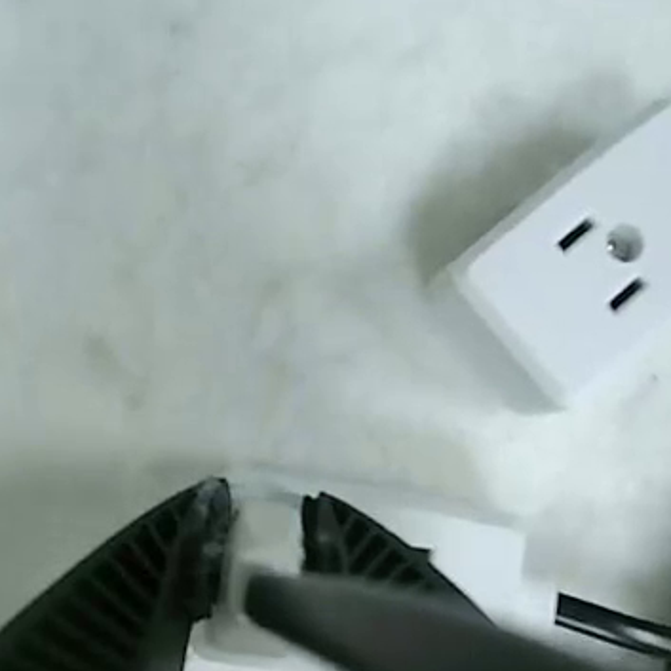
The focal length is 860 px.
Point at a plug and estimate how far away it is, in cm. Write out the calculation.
Pixel: (578, 280)
Endpoints: (546, 187), (662, 329)
Size in pixels = sqrt((662 - 546)**2 + (329 - 187)**2) = 183 px
Real size ~ 2.9 cm
Distance from the camera = focal length * real size / size in pixels = 860 * 2.9 / 183 = 13.6 cm
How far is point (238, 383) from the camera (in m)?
0.14
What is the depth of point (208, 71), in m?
0.14
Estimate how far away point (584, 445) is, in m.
0.14
